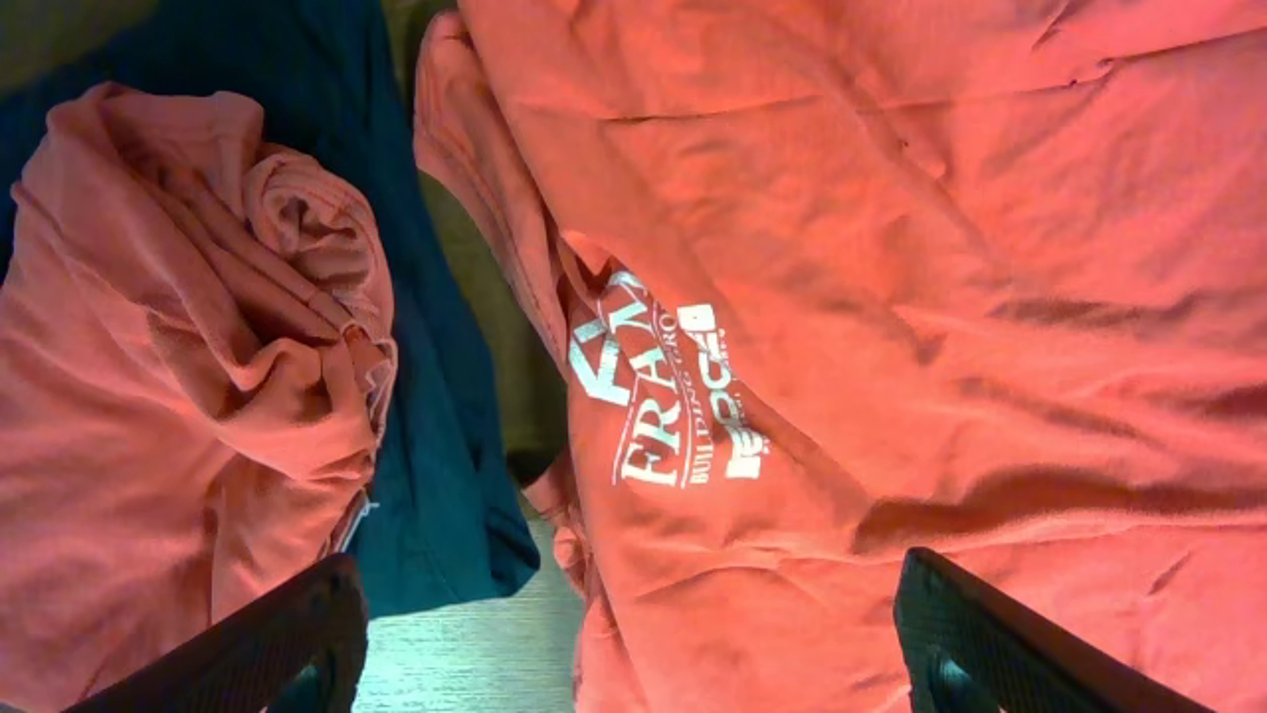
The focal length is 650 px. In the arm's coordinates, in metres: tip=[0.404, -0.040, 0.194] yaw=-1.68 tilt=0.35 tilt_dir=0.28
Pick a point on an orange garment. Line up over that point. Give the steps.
Orange garment: pixel (200, 349)
Spot straight below the gripper: (692, 381)
Offset right in the image ≈ -0.153 m
Offset up in the image ≈ 0.020 m
Image right, in the arm's axes = (cos(yaw), sin(yaw)) = (cos(-1.68), sin(-1.68)) = (-0.109, -0.994)
Image up, in the arm's axes = (-sin(yaw), cos(yaw)) = (0.994, -0.109)
Move = offset right × image right + offset up × image up = -0.153 × (-0.109, -0.994) + 0.020 × (0.994, -0.109) = (0.037, 0.150) m
New position = tip + move = (0.404, -0.040) + (0.037, 0.150) = (0.441, 0.110) m
Distance to move = √(0.037² + 0.150²) = 0.154 m
Already lined up (within 0.02 m)? 0.154 ≥ 0.02, so no
